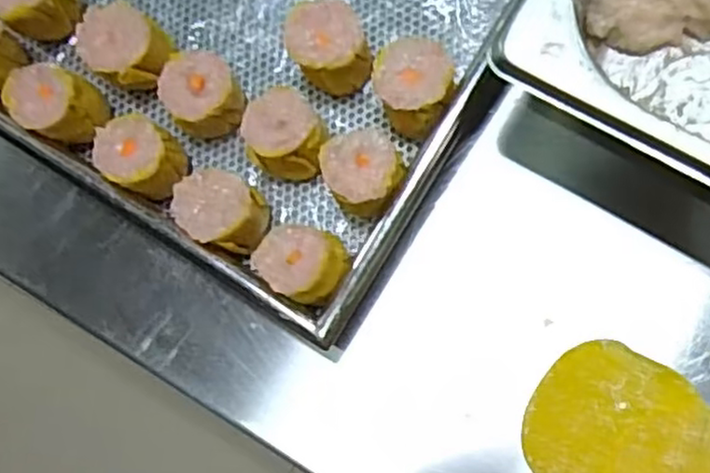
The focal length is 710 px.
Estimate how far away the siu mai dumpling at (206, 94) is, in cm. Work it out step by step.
Opposite edges: (156, 93), (244, 94)
True size ≈ 4.3 cm
Apparent size = √((244 − 156)² + (94 − 93)²) = 88 px
Distance from the camera = focal length × true size ÷ apparent size = 710 × 4.3 ÷ 88 = 34.7 cm
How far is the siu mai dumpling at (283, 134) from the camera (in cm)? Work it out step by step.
Opposite edges: (283, 86), (284, 181)
True size ≈ 4.6 cm
Apparent size = √((284 − 283)² + (181 − 86)²) = 95 px
Distance from the camera = focal length × true size ÷ apparent size = 710 × 4.6 ÷ 95 = 34.4 cm
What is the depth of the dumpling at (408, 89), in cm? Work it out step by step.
Opposite edges: (413, 36), (413, 141)
True size ≈ 4.9 cm
Apparent size = 141 − 36 = 105 px
Distance from the camera = focal length × true size ÷ apparent size = 710 × 4.9 ÷ 105 = 33.1 cm
